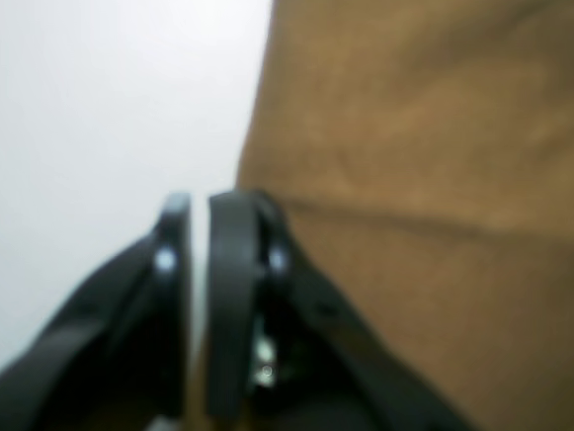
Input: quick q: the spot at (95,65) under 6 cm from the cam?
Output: No.
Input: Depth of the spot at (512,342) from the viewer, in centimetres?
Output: Approx. 13.4 cm.
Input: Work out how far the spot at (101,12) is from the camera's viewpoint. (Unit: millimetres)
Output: Approx. 134 mm.
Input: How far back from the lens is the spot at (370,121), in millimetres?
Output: Approx. 134 mm.
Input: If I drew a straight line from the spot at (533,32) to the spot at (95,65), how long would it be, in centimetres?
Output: Approx. 10.4 cm.
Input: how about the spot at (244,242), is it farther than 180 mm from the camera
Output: No.
